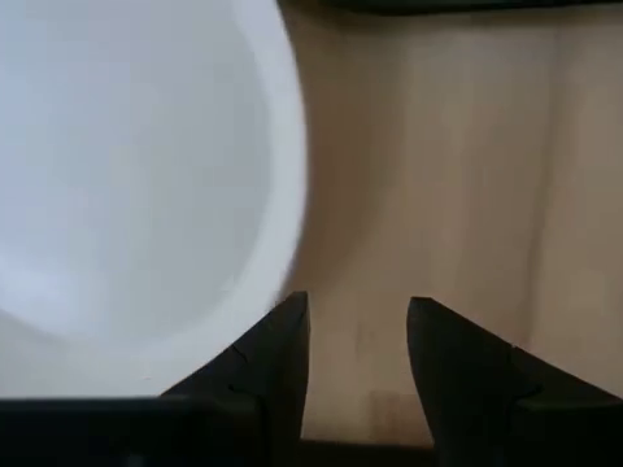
Pixel (73, 336) has a depth from the camera of 235 millimetres.
The estimated depth of pixel (217, 173) from the camera is 189 millimetres.
The distance between the lens and pixel (319, 347) is 212 millimetres.
Relative to the camera, pixel (539, 282) sits at a depth of 183 millimetres.
Pixel (144, 195) has a depth from the camera of 198 millimetres.
